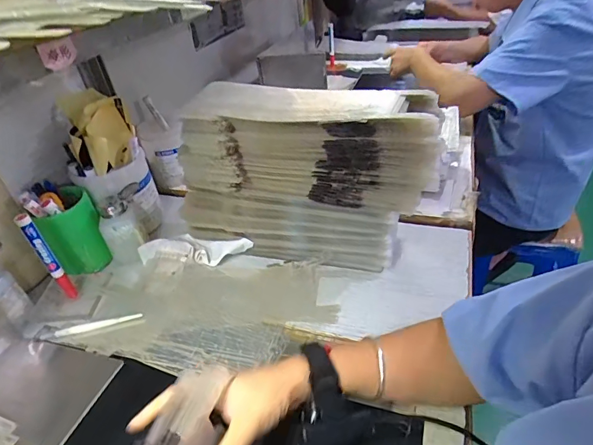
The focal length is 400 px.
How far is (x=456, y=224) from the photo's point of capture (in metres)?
0.629

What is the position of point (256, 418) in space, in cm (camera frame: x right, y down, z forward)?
(-3.5, 17.2, 35.1)

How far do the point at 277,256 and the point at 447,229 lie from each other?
0.269 m

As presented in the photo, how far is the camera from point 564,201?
3.285ft

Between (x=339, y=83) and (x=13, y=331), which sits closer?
(x=13, y=331)

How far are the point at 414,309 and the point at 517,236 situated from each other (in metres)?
0.743

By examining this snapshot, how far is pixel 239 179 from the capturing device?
0.545 m

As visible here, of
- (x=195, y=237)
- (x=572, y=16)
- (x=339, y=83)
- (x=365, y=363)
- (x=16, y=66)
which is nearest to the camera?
(x=16, y=66)

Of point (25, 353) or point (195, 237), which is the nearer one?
point (25, 353)

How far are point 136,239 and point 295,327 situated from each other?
29.6 centimetres

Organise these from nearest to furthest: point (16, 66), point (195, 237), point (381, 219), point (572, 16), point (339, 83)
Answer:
point (16, 66) → point (381, 219) → point (195, 237) → point (572, 16) → point (339, 83)

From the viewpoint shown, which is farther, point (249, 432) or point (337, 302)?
point (337, 302)

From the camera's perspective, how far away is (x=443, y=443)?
381 mm

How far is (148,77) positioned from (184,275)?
677mm

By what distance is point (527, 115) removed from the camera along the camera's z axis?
0.867 metres

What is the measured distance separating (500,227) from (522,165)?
0.625 ft

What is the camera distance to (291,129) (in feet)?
1.580

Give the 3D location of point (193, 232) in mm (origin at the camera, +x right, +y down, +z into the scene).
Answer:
(-166, 16, 644)

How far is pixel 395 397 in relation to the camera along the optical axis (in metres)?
0.387

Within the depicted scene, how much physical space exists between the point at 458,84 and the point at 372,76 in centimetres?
65.9

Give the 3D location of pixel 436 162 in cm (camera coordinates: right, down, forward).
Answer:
(15.3, -6.6, 43.7)

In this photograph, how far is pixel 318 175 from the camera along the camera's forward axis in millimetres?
496

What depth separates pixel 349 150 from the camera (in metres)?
0.451
